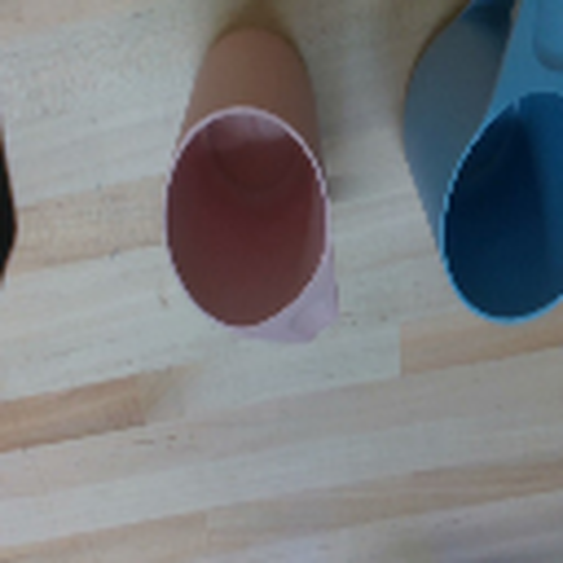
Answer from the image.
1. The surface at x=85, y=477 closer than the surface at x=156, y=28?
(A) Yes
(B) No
(B) No
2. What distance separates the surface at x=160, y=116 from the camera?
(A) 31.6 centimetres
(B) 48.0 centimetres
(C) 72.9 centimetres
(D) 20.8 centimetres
(A) 31.6 centimetres
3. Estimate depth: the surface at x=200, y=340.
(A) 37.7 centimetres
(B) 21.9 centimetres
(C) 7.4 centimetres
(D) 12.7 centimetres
(A) 37.7 centimetres
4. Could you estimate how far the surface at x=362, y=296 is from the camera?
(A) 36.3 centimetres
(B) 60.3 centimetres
(A) 36.3 centimetres
